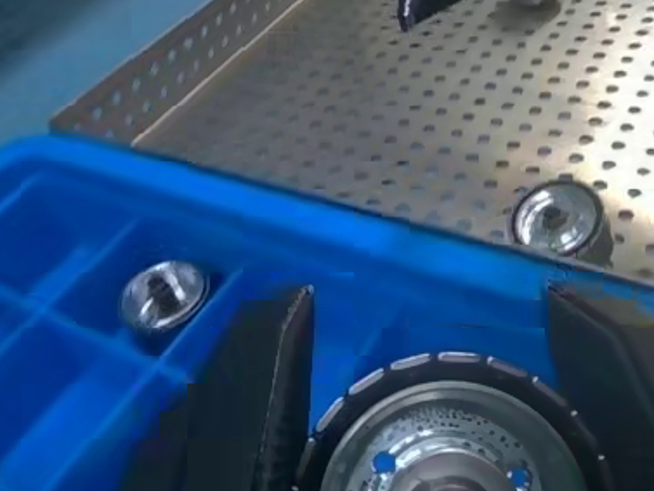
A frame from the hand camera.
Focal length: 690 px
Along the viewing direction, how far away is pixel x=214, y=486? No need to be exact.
6 centimeters.
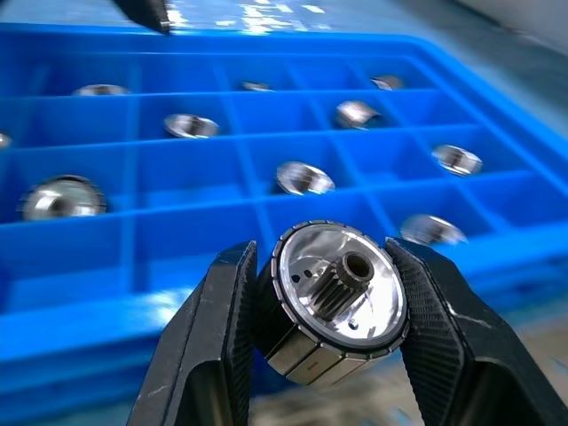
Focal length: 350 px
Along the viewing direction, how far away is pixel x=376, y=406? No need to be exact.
14 centimeters.
